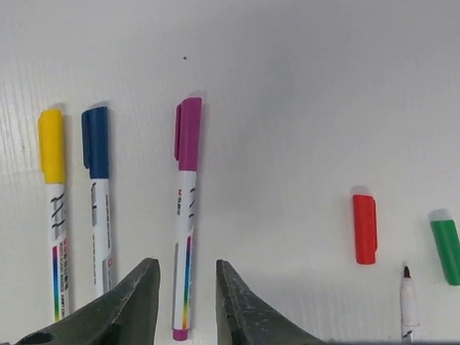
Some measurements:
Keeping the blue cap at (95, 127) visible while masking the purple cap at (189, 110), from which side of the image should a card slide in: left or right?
right
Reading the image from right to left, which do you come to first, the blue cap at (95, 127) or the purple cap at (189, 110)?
the purple cap
